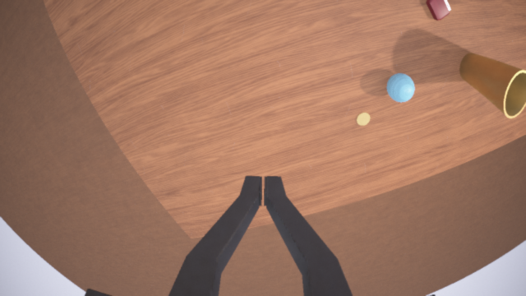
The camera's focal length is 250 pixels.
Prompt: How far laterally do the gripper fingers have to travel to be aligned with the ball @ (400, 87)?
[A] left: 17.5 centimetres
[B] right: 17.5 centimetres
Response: B

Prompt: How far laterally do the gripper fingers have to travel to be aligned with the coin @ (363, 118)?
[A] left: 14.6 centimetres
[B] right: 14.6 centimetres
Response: B

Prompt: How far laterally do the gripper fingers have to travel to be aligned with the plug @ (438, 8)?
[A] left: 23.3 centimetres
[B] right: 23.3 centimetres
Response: B

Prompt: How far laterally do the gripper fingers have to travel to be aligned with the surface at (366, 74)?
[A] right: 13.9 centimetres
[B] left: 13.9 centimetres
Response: A

